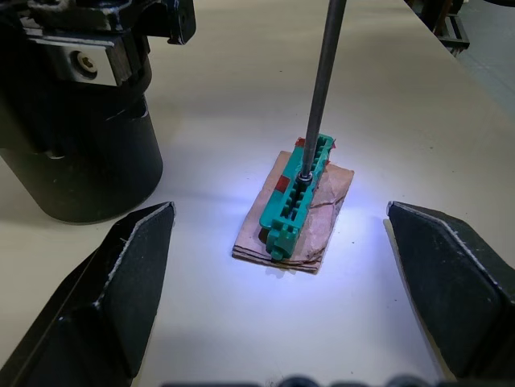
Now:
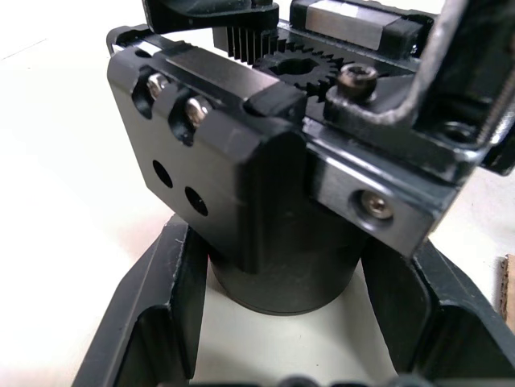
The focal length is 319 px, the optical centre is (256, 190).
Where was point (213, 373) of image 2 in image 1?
[11, 290]
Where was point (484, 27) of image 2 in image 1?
out of view
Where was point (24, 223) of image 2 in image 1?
out of view
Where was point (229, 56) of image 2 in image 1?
out of view
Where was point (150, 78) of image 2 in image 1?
out of view
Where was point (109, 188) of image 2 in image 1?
out of view
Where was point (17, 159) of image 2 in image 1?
out of view
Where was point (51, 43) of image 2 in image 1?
out of view
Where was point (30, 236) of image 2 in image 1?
out of view
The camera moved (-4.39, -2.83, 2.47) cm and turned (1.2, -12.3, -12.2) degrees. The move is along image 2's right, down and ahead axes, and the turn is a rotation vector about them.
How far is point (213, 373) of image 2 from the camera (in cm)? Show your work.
Same point in image 1: (11, 290)
Lens distortion: small
Corrected for the turn = (11, 290) rotated by (-1.2, 12.3, 12.2) degrees = (91, 243)
Disparity in y = 243 - 373 = -130 px
Pixels from centre = 243 - 190 = 53 px
Depth = (focal length * move down - pixels from centre * move ahead) / disparity = (319 * (-2.83) - 53 * 2.47) / (-130) = (-902.77 - 130.91) / (-130) = -1033.68 / (-130) = 8.0 cm
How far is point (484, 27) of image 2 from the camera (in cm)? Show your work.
Same point in image 1: out of view, so can't triangulate
Depth by eye ~ 3.4 cm
